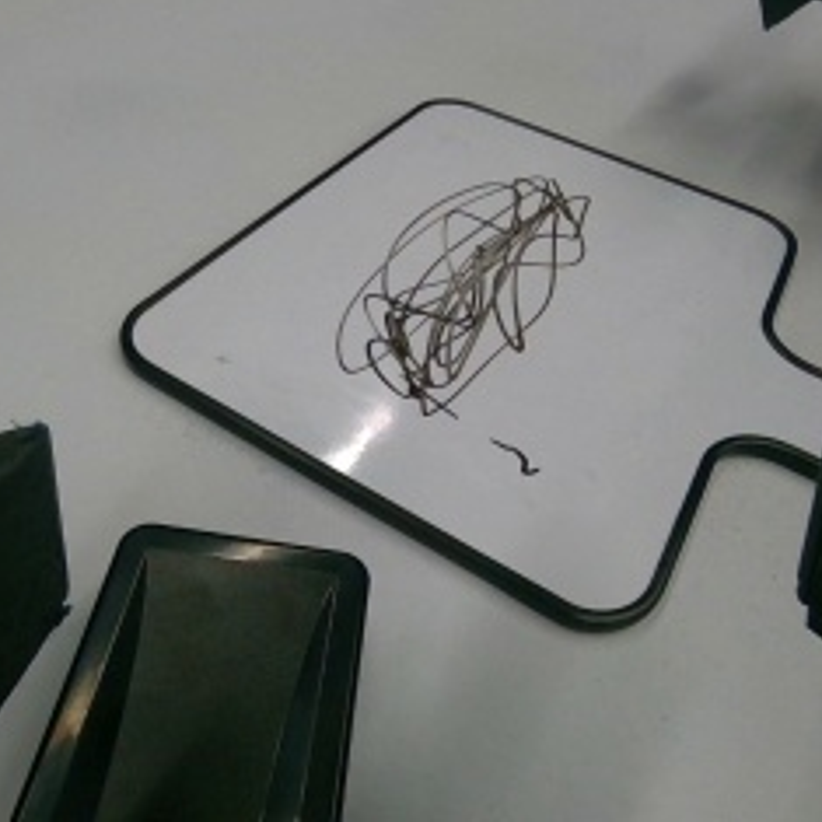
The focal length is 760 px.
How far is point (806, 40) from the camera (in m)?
0.439
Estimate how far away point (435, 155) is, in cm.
30.5
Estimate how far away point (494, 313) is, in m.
0.239
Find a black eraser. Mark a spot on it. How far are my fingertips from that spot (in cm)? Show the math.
Where the fingertips would meet: at (432, 445), depth ≈ 11.2 cm
Black eraser: at (201, 694), depth ≈ 12.5 cm
Ahead = object depth − fingertip depth = 12.5 − 11.2 = 1.3 cm
Right of the fingertips ≈ -3.7 cm
Down from the fingertips ≈ 4.2 cm
Distance = √(ahead² + right² + down²) = √(1.3² + (-3.7)² + 4.2²) = 5.7 cm
